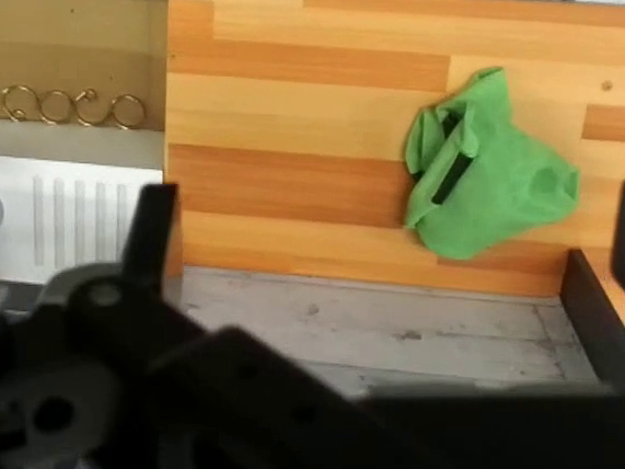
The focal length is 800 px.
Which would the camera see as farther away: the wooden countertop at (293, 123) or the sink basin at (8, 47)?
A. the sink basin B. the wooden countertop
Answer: A
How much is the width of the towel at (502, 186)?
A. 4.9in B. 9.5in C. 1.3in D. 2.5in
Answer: A
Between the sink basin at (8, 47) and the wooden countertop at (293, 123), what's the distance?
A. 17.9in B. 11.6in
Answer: B
